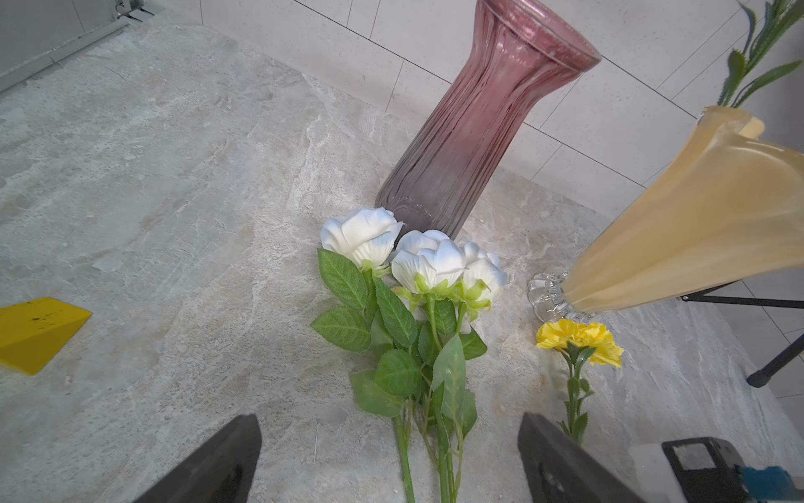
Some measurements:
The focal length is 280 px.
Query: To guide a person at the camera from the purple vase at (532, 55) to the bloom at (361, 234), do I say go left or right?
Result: left
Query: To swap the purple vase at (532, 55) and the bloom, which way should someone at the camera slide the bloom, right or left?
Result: right
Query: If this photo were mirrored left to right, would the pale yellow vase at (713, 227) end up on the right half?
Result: no
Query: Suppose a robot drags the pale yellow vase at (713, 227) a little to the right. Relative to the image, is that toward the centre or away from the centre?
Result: away from the centre
